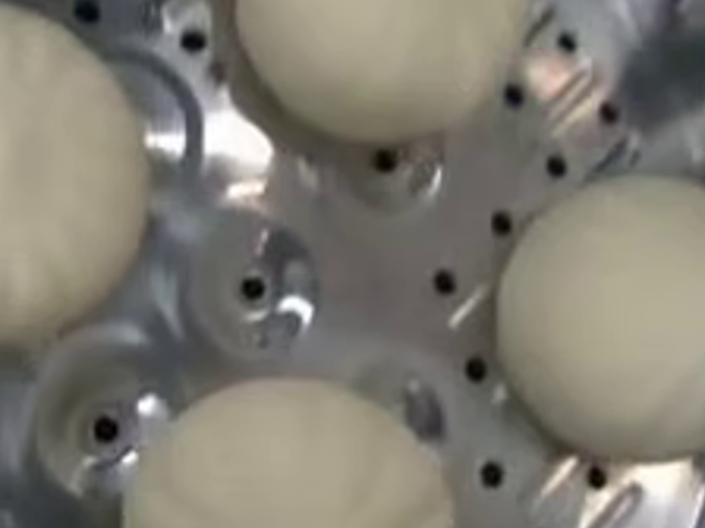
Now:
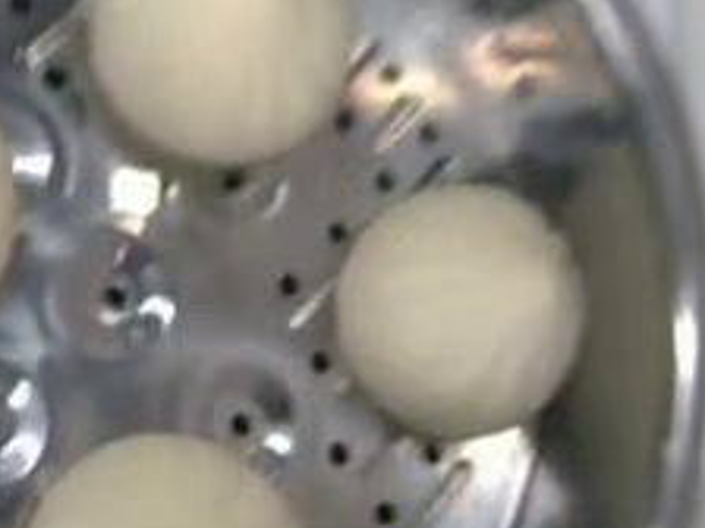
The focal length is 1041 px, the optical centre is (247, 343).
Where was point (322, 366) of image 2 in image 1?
[477, 374]
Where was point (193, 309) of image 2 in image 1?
[336, 305]
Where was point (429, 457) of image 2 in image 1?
[594, 481]
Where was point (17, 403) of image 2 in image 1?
[142, 408]
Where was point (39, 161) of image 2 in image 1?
[173, 135]
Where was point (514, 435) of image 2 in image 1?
[690, 460]
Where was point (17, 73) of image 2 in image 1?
[151, 35]
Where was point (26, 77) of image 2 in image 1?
[161, 39]
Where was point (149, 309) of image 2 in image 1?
[289, 305]
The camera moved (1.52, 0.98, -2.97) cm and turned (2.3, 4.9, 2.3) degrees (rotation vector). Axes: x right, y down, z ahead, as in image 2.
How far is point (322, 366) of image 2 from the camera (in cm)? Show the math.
Same point in image 1: (477, 374)
Lens distortion: small
Corrected for the turn = (477, 374) rotated by (-2.3, -4.9, -2.3) degrees = (387, 408)
Disparity in x = 387 - 322 = 65 px
Pixels from centre = 387 - 247 = 140 px
Depth = (focal length * move right - pixels from centre * move ahead) / disparity = (1041 * 1.52 - 140 * (-2.97)) / 65 = (1582.32 - (-415.8)) / 65 = 1998.12 / 65 = 30.7 cm
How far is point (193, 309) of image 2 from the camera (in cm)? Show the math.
Same point in image 1: (336, 305)
Lens distortion: small
Corrected for the turn = (336, 305) rotated by (-2.3, -4.9, -2.3) degrees = (246, 345)
Disparity in x = 246 - 193 = 53 px
Pixels from centre = 246 - 247 = -1 px
Depth = (focal length * move right - pixels from centre * move ahead) / disparity = (1041 * 1.52 - (-1) * (-2.97)) / 53 = (1582.32 - 2.97) / 53 = 1579.35 / 53 = 29.8 cm
